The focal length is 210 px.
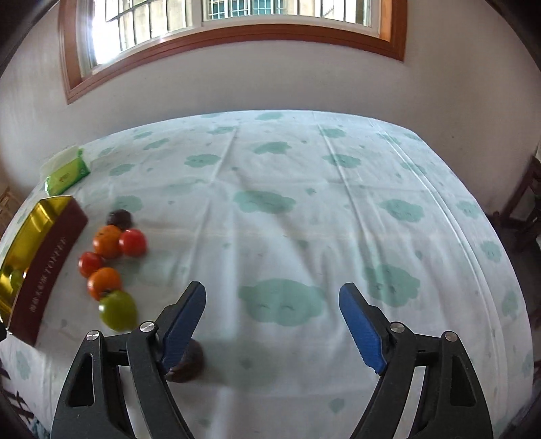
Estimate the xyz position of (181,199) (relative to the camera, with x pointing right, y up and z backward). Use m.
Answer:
(-0.118, 0.038, -0.254)

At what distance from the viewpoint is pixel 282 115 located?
0.460 meters

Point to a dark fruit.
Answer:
[189, 366]

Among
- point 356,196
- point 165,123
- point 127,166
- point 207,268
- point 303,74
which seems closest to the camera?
point 207,268

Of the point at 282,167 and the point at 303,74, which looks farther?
the point at 303,74

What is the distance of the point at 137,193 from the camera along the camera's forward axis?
10.58 inches

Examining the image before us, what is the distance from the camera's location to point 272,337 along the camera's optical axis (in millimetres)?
147

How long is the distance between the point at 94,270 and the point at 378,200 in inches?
13.99

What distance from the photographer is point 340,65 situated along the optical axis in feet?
1.754

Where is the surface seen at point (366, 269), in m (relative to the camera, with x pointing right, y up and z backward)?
(0.092, -0.039, -0.185)

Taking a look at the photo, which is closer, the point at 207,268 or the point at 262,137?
the point at 207,268

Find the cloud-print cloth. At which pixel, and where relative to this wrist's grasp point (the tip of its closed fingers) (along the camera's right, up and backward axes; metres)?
(304,202), offset (0.038, 0.068, -0.118)

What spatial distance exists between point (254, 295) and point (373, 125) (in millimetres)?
518

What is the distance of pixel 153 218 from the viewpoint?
23.2 cm

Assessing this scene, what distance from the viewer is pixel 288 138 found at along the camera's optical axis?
366mm

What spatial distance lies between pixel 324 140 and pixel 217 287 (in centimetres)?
33.1

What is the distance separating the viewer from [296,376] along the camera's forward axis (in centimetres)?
12.5

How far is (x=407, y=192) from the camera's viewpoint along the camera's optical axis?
26.6 centimetres

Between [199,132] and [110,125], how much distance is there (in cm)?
71.3
